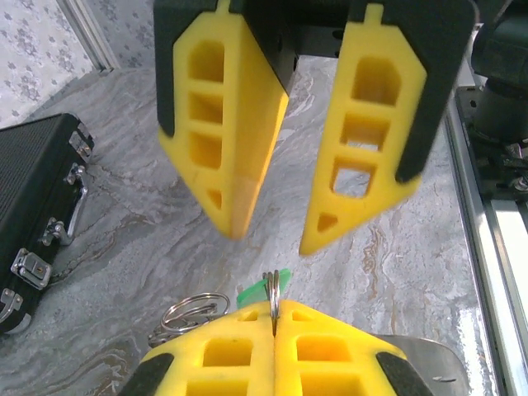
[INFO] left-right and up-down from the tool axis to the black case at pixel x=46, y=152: 27.3 cm to the left, 4.5 cm down
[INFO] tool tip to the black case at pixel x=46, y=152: 41.0 cm
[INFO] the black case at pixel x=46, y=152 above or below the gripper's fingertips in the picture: above
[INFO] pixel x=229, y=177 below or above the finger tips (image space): above
